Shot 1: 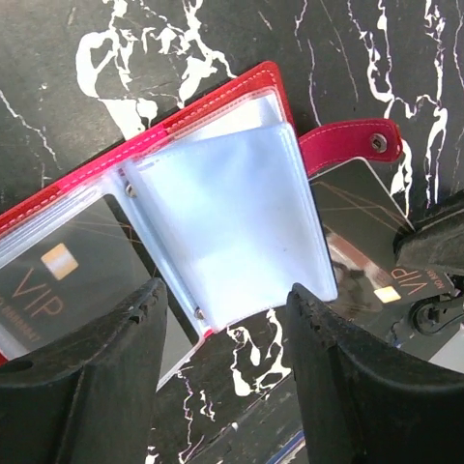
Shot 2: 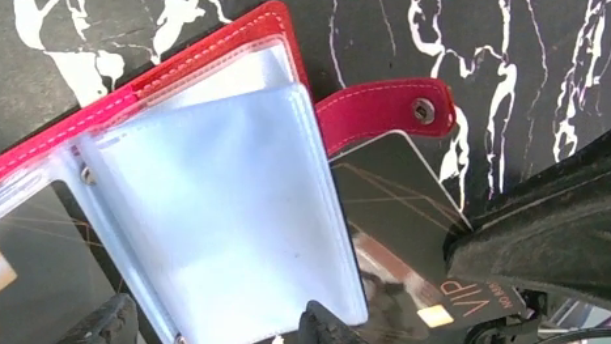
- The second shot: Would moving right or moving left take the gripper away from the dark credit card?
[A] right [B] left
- B
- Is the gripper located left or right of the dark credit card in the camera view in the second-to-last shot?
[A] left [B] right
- A
